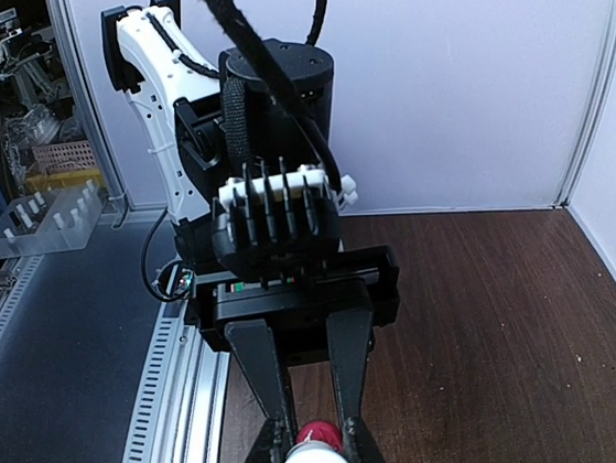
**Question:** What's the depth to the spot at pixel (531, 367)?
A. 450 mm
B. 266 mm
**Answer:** A

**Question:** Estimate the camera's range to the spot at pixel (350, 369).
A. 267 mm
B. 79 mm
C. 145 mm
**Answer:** C

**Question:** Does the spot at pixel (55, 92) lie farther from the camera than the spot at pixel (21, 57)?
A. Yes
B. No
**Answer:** A

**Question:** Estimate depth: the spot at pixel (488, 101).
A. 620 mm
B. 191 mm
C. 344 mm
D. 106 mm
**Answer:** A

